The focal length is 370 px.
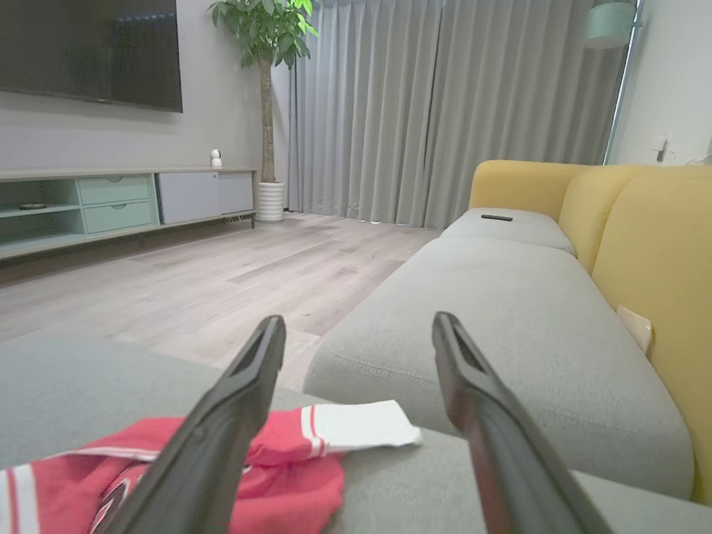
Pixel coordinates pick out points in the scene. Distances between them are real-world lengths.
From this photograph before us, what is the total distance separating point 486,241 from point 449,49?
8.905 feet

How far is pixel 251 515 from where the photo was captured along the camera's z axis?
0.663ft

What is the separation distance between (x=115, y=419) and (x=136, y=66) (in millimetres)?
2678

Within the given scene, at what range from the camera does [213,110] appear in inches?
120.17

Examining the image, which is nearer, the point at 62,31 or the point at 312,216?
the point at 62,31

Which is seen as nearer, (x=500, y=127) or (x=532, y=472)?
(x=532, y=472)

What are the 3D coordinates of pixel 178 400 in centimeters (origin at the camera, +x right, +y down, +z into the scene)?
(-19.3, 14.5, 38.5)

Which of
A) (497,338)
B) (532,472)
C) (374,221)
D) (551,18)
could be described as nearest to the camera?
(532,472)

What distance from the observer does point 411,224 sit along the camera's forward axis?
3.785 meters

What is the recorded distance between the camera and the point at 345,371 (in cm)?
56.7

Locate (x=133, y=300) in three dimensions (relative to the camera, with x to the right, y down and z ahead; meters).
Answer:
(-0.974, 0.145, 1.582)

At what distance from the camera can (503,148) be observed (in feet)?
10.967

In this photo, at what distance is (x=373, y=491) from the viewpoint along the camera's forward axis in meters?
0.279

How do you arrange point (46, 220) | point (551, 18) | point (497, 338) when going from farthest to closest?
1. point (551, 18)
2. point (46, 220)
3. point (497, 338)

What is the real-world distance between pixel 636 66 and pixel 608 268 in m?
2.296

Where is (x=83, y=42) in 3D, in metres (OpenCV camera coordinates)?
(-1.492, -1.230, 2.026)

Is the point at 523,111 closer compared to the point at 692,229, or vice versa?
the point at 692,229

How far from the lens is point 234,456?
0.226ft

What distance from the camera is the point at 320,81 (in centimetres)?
381.3

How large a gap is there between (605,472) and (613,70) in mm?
3503

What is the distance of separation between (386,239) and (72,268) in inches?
84.40

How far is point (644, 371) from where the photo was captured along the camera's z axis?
559 mm

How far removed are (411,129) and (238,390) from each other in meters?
3.797
